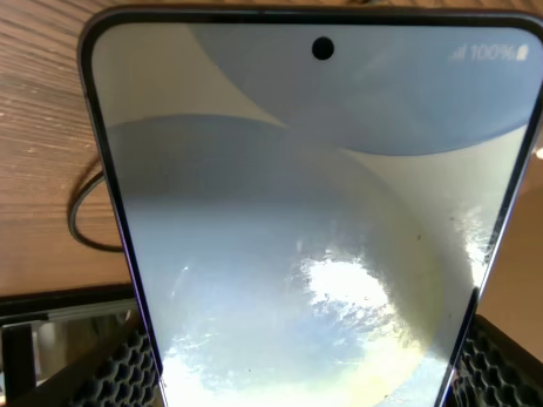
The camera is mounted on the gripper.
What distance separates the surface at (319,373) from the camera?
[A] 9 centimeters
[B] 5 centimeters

A

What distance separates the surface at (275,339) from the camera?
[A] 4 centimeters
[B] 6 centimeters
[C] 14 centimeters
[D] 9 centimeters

D

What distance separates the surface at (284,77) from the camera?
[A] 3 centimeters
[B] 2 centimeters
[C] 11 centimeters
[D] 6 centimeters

D

